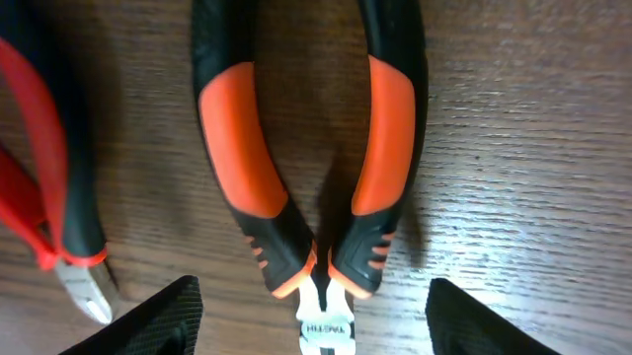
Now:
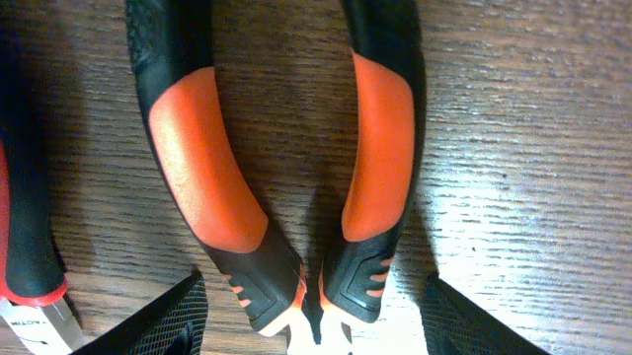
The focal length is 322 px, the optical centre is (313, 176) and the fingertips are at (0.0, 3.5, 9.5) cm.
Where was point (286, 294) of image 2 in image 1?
[299, 258]
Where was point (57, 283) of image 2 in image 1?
[100, 248]
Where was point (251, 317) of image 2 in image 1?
[266, 277]
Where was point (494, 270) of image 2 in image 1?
[476, 249]
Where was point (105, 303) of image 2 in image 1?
[136, 271]
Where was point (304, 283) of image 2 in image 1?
[312, 252]
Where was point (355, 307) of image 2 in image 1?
[358, 276]
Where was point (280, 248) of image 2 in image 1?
[296, 221]
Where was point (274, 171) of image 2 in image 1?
[295, 150]
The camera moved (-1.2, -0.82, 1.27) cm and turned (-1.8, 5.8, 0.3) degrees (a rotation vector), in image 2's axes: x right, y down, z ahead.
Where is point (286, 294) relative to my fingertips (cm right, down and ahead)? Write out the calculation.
In image 1: (299, 258)
Lens distortion: small
With the camera's turn undone = (299, 258) rotated by (1.8, -5.8, -0.3) degrees = (267, 248)
Shift in y = 248 − 294 = -46 px
Pixels from centre = 248 − 176 = 72 px
Depth = (focal length × move down − pixels from centre × move ahead) / shift = (322 × (-0.82) − 72 × 1.27) / (-46) = (-264.04 − 91.44) / (-46) = -355.48 / (-46) = 7.7 cm
Right of the camera = (x − centre x) × depth / focal length = (286 − 313) × 7.7 / 322 = -0.6 cm
Down from the camera = (y − centre y) × depth / focal length = (294 − 176) × 7.7 / 322 = 2.8 cm
From the fingertips = (right, down, depth) − fingertips = (-0.6, 2.8, 7.7) − (0.0, 3.5, 9.5) = (-0.6, -0.7, -1.8) cm
Between the fingers? maybe
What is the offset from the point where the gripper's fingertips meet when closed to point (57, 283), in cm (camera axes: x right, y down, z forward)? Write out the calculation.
In image 1: (100, 248)
Lens distortion: small
With the camera's turn undone = (100, 248) rotated by (1.8, -5.8, -0.3) degrees = (52, 244)
Shift in y = 244 − 283 = -39 px
Pixels from centre = 244 − 176 = 68 px
Depth = (focal length × move down − pixels from centre × move ahead) / shift = (322 × (-0.82) − 68 × 1.27) / (-39) = (-264.04 − 86.36) / (-39) = -350.4 / (-39) = 9.0 cm
Right of the camera = (x − centre x) × depth / focal length = (57 − 313) × 9.0 / 322 = -7.2 cm
Down from the camera = (y − centre y) × depth / focal length = (283 − 176) × 9.0 / 322 = 3.0 cm
From the fingertips = (right, down, depth) − fingertips = (-7.2, 3.0, 9.0) − (0.0, 3.5, 9.5) = (-7.2, -0.5, -0.5) cm
Between the fingers? no
